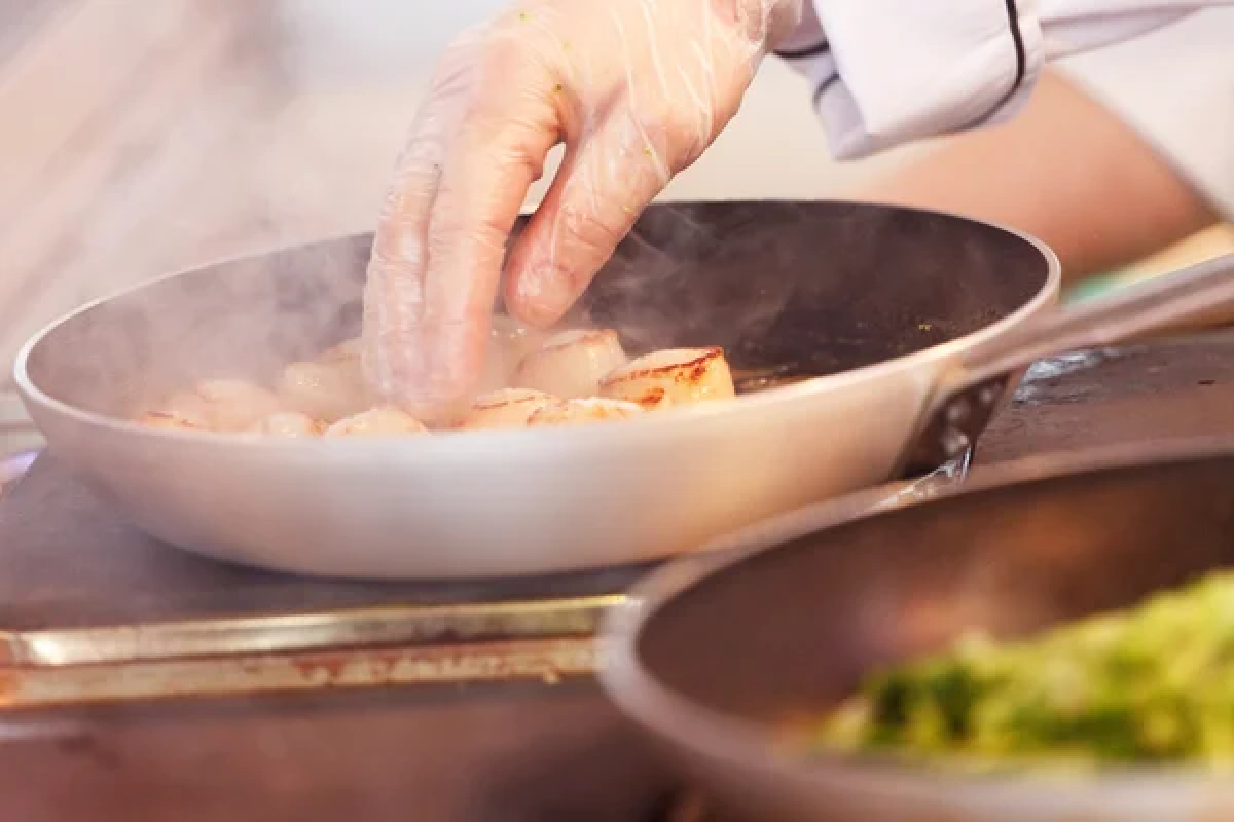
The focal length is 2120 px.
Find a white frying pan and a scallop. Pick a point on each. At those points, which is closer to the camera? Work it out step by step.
White frying pan: pixel (585, 473), depth: about 50.0 cm
Scallop: pixel (671, 379), depth: about 60.8 cm
Depths: 50.0 < 60.8
Answer: white frying pan
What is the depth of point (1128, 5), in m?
0.788
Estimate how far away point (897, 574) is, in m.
0.455
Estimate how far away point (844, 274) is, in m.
0.708
